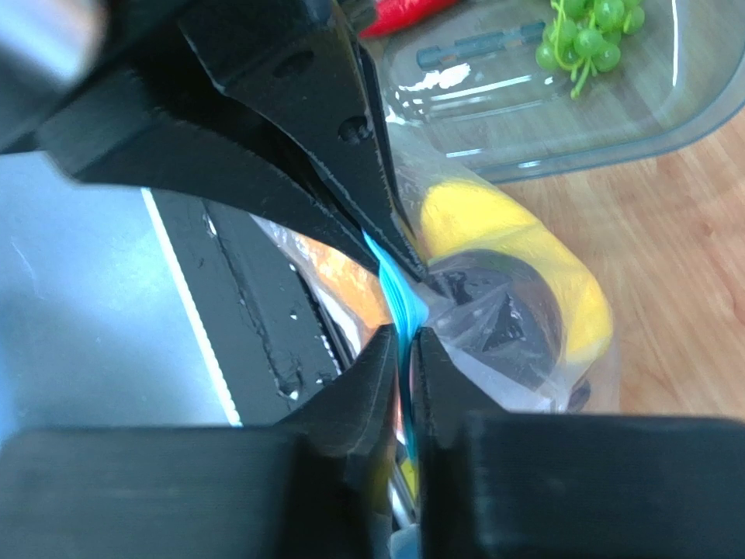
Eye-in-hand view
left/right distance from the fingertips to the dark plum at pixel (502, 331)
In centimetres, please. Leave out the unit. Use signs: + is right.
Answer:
3.7
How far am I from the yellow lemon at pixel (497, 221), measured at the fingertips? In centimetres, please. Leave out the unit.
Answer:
8.5
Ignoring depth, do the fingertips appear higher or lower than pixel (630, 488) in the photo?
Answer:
higher
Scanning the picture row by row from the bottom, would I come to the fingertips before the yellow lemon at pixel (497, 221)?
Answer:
yes
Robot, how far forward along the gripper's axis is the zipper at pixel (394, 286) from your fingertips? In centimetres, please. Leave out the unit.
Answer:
1.4
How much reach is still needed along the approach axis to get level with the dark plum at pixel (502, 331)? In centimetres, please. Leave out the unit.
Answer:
2.1
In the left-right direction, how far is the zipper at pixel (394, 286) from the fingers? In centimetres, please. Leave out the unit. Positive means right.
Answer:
-0.2
